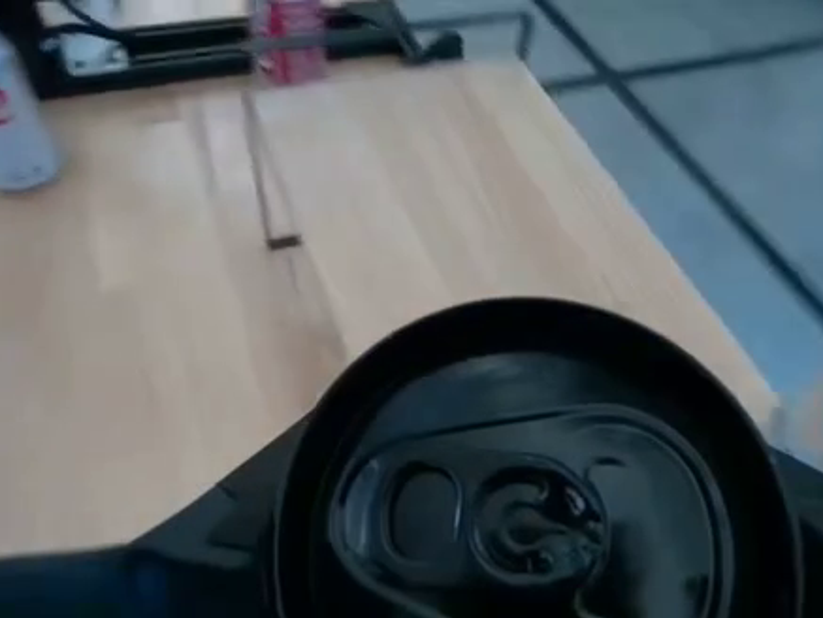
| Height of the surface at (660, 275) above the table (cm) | 14.7 |
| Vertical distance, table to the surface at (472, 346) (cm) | 31.0 |
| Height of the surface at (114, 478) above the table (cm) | 0.0 |
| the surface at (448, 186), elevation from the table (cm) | 14.6 |
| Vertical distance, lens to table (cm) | 39.5 |
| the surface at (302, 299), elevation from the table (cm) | 0.0 |
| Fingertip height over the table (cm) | 29.5 |
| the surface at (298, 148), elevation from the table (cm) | 14.5 |
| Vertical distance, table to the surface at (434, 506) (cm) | 30.8 |
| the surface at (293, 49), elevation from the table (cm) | 8.0 |
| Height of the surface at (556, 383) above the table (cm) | 31.0 |
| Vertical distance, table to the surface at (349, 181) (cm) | 14.6 |
